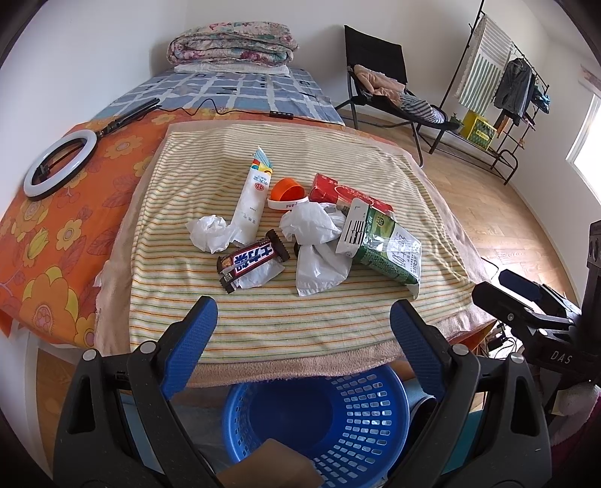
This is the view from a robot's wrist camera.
Question: What distance is the striped towel at (263,319) from the camera at in cm? Reply in plain English.
Answer: The distance from the camera to the striped towel at (263,319) is 23.8 centimeters.

Question: How far away from the viewer does the black chair at (377,53) sit in cm? Reply in plain English.
Answer: From the lens, the black chair at (377,53) is about 126.5 centimeters away.

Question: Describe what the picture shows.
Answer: Crumpled tissues, wrappers and small cartons lie on a striped cloth above a blue plastic basket, with gripper jaws in the foreground and a folding chair and clothes rack behind.

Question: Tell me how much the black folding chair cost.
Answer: I can't tell the chair's price from a photo.

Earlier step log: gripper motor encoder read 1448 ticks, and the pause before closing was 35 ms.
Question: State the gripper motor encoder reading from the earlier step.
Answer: The gripper motor encoder read 1448 ticks.

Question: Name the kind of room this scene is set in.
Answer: A bedroom

